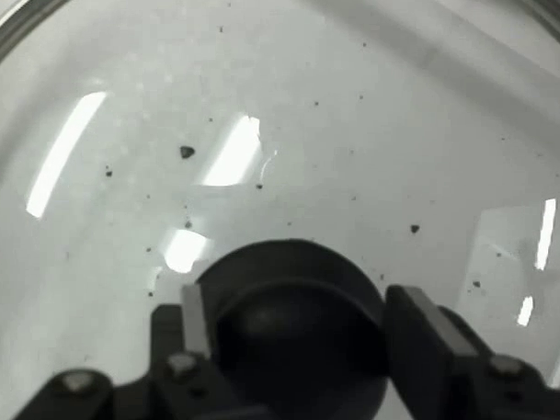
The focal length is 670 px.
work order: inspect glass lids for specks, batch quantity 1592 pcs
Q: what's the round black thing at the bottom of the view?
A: it looks like a knob.
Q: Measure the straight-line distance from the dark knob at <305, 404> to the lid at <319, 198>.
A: Around 13 cm.
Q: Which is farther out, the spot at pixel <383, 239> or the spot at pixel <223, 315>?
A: The spot at pixel <383, 239>.
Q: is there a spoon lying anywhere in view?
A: no, there's no spoon in view.
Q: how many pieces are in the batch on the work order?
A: 1592 pcs
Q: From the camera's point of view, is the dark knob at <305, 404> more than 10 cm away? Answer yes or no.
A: Yes.
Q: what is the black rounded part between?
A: the two gripper fingers
